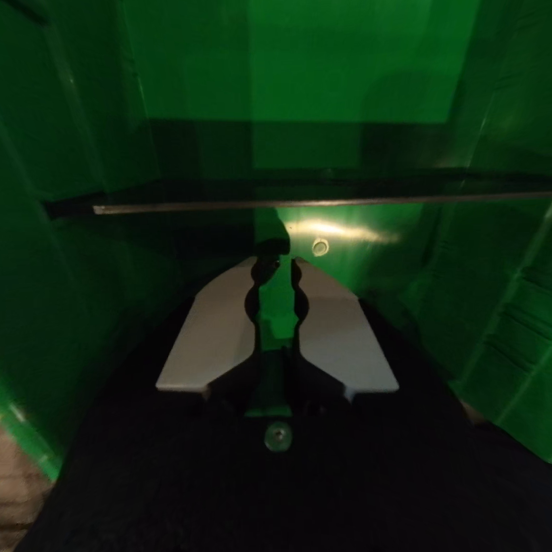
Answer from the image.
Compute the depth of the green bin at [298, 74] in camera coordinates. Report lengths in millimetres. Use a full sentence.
The estimated depth of the green bin at [298, 74] from the camera is 111 mm.
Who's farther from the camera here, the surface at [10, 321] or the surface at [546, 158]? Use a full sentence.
Given the surface at [10, 321] and the surface at [546, 158], the farther one from the lens is the surface at [546, 158].
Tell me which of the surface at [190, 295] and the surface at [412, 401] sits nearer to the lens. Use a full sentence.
Of the surface at [190, 295] and the surface at [412, 401], the one in front from the camera's view is the surface at [412, 401].
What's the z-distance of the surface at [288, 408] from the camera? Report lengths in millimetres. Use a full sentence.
From the lens, the surface at [288, 408] is about 164 mm away.
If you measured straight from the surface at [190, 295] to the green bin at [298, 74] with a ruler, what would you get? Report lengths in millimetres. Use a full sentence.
In the real scene, the surface at [190, 295] and the green bin at [298, 74] are separated by 136 mm, point to point.
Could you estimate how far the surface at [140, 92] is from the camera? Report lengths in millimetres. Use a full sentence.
The scene depth at the surface at [140, 92] is 104 mm.
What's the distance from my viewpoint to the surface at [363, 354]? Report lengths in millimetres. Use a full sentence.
Measured from the camera, the surface at [363, 354] is 72 mm away.
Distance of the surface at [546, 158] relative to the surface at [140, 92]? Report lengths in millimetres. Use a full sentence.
Measured in 3D, the distance from the surface at [140, 92] to the surface at [546, 158] is 190 mm.
